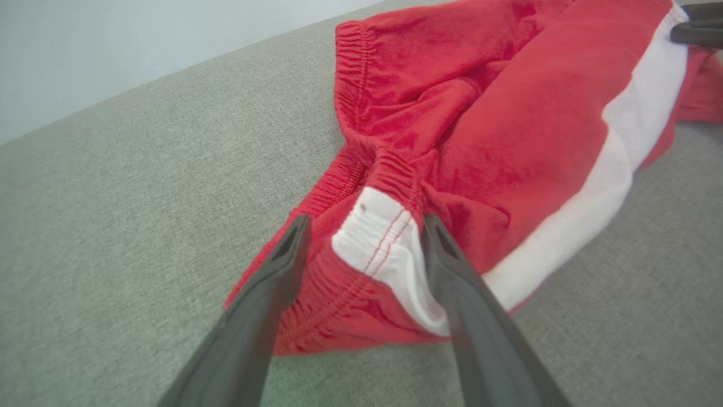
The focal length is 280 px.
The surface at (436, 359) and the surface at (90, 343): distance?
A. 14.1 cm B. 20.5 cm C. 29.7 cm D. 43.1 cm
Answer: A
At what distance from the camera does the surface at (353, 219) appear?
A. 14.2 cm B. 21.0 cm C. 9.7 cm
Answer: C
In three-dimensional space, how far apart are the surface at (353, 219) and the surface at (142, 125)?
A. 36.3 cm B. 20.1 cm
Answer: B
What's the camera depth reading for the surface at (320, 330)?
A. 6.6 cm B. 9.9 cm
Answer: B
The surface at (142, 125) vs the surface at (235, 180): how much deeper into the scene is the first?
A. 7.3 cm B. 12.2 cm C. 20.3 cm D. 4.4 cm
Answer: D
